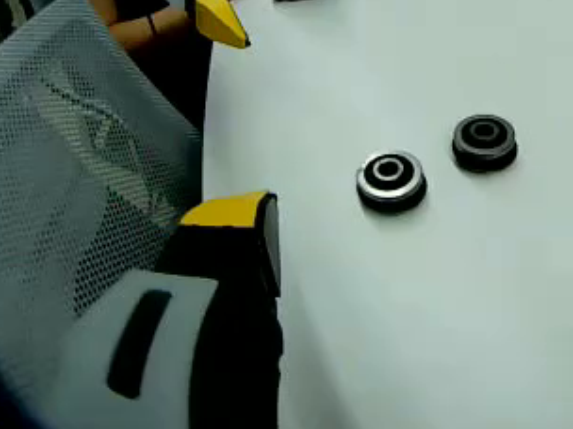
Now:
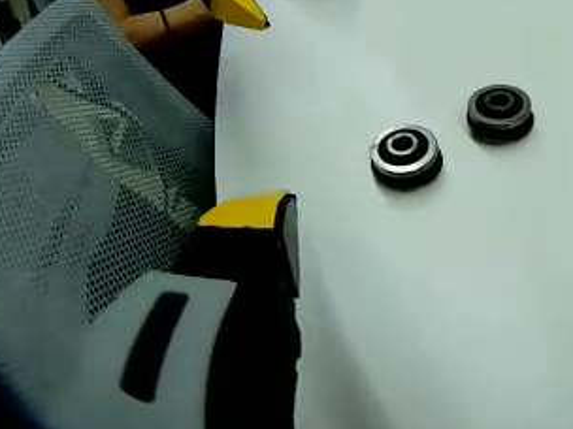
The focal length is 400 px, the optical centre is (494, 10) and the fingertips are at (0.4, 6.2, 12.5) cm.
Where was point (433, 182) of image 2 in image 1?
[417, 208]
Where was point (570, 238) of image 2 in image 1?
[551, 265]
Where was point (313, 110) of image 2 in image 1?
[300, 127]
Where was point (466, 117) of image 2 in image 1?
[451, 145]
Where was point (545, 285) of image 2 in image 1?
[527, 309]
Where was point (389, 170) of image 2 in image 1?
[374, 194]
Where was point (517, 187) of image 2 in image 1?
[501, 215]
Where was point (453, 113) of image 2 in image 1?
[439, 140]
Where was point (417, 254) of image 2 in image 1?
[400, 276]
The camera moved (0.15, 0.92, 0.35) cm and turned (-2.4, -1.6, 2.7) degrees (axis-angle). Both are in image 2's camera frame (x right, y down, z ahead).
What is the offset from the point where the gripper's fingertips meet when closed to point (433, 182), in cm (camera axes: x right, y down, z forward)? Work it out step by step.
Same point in image 1: (417, 208)
Lens distortion: too large to triangulate
Estimated depth ≈ 22.3 cm
Right of the camera ≈ -3.7 cm
Down from the camera ≈ 10.4 cm
From the fingertips = (right, down, depth) − fingertips = (-3.7, 10.4, 22.3) − (0.4, 6.2, 12.5) = (-4.1, 4.2, 9.8) cm
Is that point where the fingertips would close? no
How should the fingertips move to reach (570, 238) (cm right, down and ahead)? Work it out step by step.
Same point in image 1: (551, 265)
Lens distortion: too large to triangulate
Estimated depth ≈ 18.5 cm
Right of the camera ≈ 4.0 cm
Down from the camera ≈ 12.1 cm
From the fingertips = (right, down, depth) − fingertips = (4.0, 12.1, 18.5) − (0.4, 6.2, 12.5) = (3.6, 5.9, 6.0) cm
Is that point where the fingertips would close? no
